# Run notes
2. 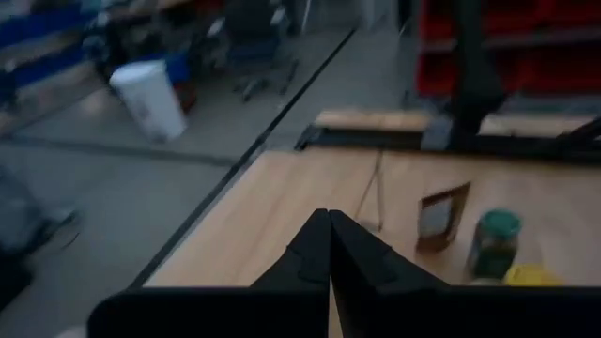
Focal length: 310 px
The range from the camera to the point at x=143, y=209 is 199 cm.
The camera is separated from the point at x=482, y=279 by 41 cm.
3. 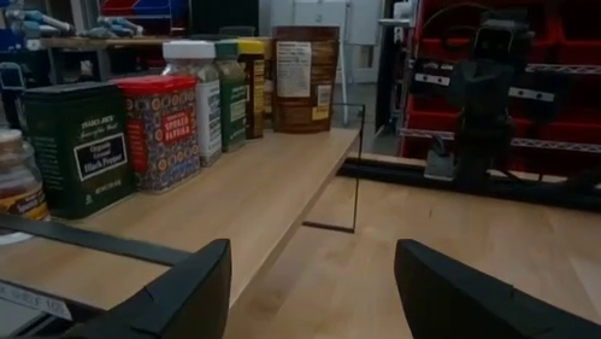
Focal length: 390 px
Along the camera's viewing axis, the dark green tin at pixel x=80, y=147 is 23 cm out.
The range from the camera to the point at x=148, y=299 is 7 cm.
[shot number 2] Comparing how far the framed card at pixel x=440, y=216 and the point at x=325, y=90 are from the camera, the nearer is the framed card at pixel x=440, y=216.
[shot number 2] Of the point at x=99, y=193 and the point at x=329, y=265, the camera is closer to the point at x=329, y=265.
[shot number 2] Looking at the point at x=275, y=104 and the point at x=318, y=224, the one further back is the point at x=275, y=104.
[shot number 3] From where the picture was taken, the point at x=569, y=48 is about 176 cm away.
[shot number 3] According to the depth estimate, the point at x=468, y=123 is 68 cm from the camera.
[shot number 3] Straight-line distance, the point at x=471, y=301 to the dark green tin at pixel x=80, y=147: 23 cm.
